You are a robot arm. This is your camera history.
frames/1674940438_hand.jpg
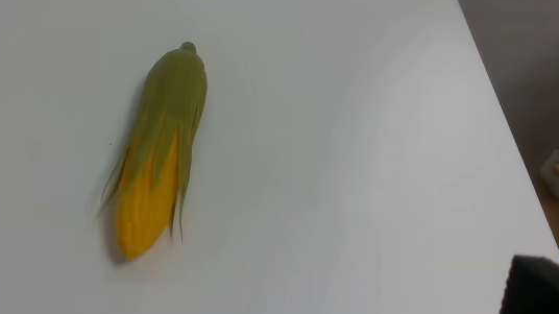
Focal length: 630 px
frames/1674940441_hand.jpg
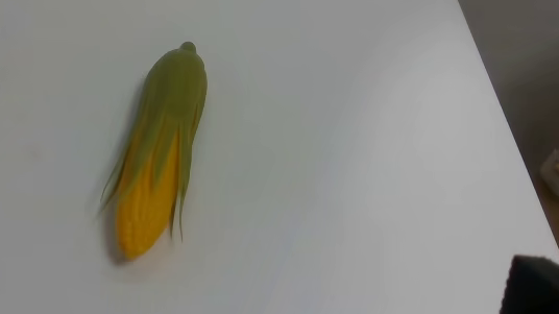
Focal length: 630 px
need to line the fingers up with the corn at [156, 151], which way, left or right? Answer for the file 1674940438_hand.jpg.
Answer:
Left, that's it.
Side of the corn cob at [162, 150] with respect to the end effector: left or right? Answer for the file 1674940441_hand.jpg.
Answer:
It's left for the corn cob at [162, 150].
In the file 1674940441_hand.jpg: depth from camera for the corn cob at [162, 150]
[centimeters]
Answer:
The camera is 42.8 centimetres from the corn cob at [162, 150].
